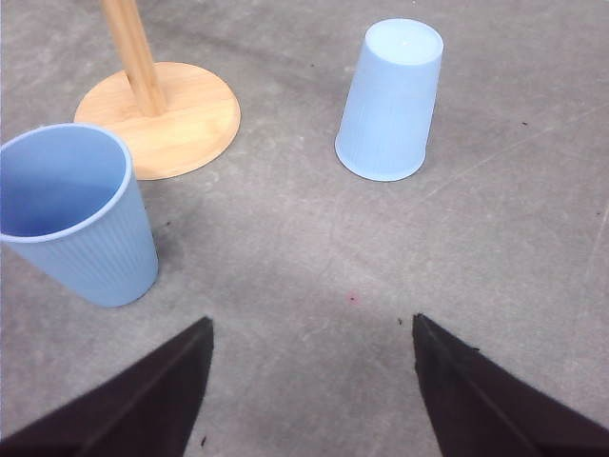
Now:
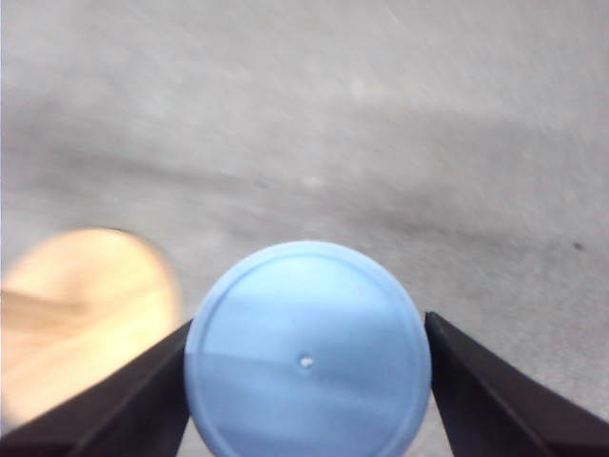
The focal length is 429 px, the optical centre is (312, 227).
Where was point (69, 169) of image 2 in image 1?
[163, 37]
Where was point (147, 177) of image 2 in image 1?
[223, 49]
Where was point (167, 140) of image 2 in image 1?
[241, 33]
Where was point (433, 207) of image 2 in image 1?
hidden
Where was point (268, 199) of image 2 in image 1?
[312, 72]
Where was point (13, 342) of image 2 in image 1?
[105, 113]
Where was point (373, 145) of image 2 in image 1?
hidden
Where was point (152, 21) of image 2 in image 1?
out of view
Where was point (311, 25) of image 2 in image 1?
out of view
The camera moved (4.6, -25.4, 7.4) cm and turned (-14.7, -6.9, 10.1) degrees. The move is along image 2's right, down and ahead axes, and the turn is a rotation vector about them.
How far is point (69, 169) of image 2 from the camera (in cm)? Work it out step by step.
Same point in image 1: (163, 37)
Lens distortion: small
Without the rotation = (163, 37) rotated by (14.7, 6.9, -10.1) degrees = (156, -72)
Shift in y = -72 - 169 = -241 px
Pixels from centre = -72 - 227 = -299 px
Depth = (focal length · move down - pixels from centre · move ahead) / shift = (429 · (-25.4) - (-299) · 7.4) / (-241) = (-10896.6 - (-2212.6)) / (-241) = -8684 / (-241) = 36.0 cm
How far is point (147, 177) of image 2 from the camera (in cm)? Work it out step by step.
Same point in image 1: (223, 49)
Lens distortion: small
Without the rotation = (223, 49) rotated by (14.7, 6.9, -10.1) degrees = (223, -74)
Shift in y = -74 - 177 = -251 px
Pixels from centre = -74 - 227 = -301 px
Depth = (focal length · move down - pixels from centre · move ahead) / shift = (429 · (-25.4) - (-301) · 7.4) / (-251) = (-10896.6 - (-2227.4)) / (-251) = -8669.2 / (-251) = 34.5 cm
